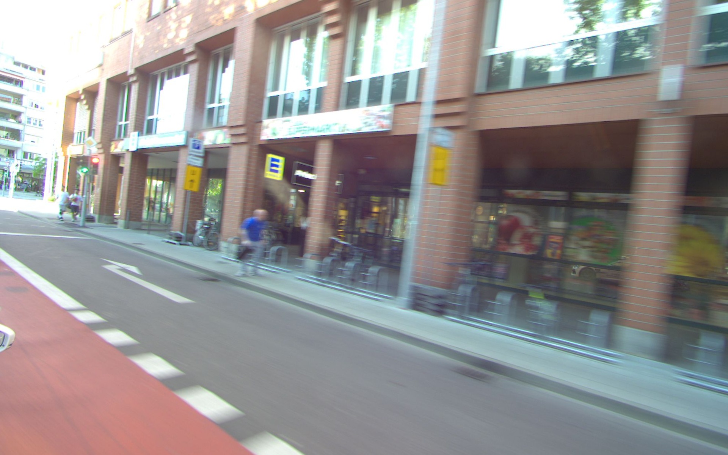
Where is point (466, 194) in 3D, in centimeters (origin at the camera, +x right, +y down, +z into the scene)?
(211, -87, 783)

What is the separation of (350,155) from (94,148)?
16.9m

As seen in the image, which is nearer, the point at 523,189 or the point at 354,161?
the point at 523,189

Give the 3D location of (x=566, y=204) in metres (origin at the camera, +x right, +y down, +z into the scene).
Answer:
(5.47, -0.87, 10.20)

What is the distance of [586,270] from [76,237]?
58.7 ft

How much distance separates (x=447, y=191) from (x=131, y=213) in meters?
16.9

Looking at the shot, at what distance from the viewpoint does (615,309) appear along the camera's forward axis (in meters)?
9.42

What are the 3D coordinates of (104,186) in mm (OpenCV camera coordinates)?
(-14261, -2707, 20448)

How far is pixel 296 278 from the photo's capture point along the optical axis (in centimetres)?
960

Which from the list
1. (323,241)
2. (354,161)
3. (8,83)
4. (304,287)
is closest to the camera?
(304,287)

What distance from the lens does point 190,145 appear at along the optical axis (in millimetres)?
13625

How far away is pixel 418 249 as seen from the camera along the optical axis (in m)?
8.14

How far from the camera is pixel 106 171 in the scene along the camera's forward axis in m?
20.4

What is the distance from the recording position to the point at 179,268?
9.86m

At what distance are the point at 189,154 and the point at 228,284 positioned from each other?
7324 mm

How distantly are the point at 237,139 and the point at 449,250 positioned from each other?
8.36 m

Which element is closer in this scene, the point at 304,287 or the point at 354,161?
the point at 304,287

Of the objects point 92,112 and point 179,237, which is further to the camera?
point 92,112

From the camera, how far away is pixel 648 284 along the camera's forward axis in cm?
588

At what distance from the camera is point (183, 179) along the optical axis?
1360 cm

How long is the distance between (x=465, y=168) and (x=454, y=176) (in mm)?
299

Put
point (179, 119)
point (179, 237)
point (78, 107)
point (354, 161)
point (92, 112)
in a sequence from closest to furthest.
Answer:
point (354, 161), point (179, 237), point (179, 119), point (92, 112), point (78, 107)

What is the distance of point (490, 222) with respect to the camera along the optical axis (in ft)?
46.9
